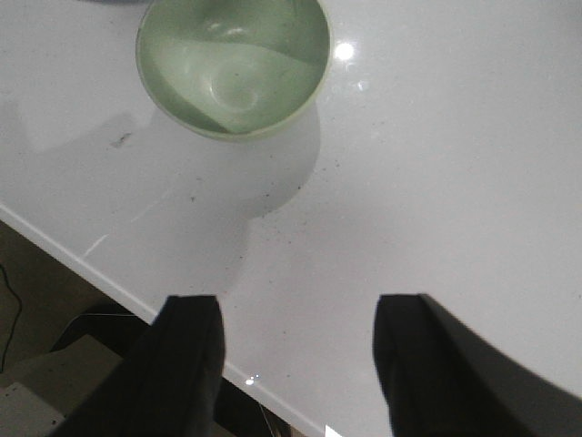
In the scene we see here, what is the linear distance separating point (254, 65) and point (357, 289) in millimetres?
190

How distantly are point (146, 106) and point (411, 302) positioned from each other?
313mm

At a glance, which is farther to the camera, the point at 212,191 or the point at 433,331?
the point at 212,191

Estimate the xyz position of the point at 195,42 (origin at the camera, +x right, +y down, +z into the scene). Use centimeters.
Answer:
(-7.1, -12.6, 34.3)

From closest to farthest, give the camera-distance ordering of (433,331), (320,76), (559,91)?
(433,331) < (320,76) < (559,91)

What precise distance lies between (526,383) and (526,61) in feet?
1.19

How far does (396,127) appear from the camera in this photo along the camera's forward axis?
35.7cm

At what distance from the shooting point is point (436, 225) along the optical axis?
13.33 inches

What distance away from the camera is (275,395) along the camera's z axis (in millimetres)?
314

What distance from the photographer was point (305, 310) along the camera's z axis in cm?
32.7

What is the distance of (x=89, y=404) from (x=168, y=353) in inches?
0.66

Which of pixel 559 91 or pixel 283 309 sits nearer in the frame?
pixel 283 309

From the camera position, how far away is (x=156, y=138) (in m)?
0.36

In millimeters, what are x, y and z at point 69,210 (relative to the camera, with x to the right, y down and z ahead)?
(-168, 2, 347)

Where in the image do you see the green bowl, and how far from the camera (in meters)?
(234, 64), 0.354 meters

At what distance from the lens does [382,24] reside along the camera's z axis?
377 mm

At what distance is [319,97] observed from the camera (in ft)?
1.19

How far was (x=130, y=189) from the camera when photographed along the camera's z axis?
350 millimetres
